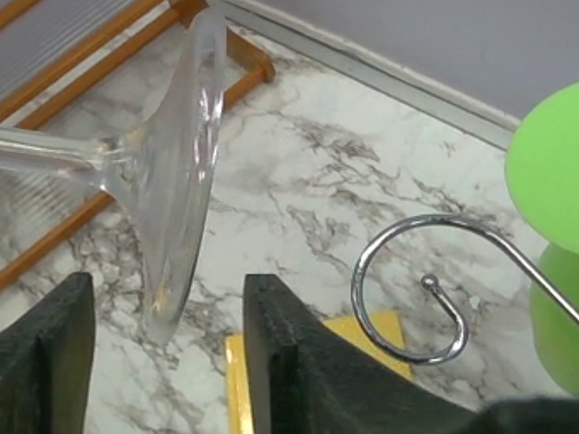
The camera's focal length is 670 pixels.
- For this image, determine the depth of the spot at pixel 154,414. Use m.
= 0.574
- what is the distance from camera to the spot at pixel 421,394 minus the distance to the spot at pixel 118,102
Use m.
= -0.701
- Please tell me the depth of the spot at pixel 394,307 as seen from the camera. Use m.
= 0.591
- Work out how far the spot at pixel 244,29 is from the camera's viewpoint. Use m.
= 0.825
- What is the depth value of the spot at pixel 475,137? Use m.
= 0.671
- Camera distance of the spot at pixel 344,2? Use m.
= 0.725
